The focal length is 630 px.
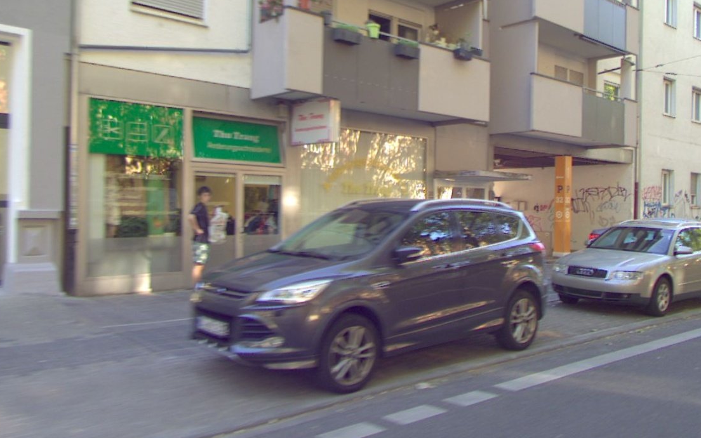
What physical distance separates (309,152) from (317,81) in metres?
2.23

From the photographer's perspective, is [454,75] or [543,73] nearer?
[454,75]

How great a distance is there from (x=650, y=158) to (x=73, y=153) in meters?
20.4

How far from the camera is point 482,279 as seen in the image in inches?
265

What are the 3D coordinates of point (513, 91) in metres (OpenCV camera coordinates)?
(4.29, -3.24, 16.64)

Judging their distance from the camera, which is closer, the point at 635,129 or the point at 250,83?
the point at 250,83

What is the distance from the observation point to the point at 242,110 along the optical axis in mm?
12013

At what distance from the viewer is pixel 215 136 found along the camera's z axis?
38.6 feet

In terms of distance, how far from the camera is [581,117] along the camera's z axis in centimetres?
1742

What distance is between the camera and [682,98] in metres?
25.0

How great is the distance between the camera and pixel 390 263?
5906 mm

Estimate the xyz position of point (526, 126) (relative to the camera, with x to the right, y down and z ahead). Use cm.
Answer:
(453, -230, 1634)

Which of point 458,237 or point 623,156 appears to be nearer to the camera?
point 458,237

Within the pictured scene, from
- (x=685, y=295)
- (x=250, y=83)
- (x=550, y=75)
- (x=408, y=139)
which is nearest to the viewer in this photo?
(x=685, y=295)

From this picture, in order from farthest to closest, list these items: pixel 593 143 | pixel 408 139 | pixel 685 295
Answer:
pixel 593 143 > pixel 408 139 > pixel 685 295

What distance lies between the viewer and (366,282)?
5.64 meters

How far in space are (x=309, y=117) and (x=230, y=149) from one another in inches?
65.6

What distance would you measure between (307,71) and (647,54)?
1675 centimetres

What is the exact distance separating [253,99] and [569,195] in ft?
38.7

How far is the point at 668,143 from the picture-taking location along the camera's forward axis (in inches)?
956

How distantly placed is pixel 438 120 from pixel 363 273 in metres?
10.5

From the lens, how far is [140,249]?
1087cm

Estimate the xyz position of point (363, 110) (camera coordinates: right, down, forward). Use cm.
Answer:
(29, -235, 1409)
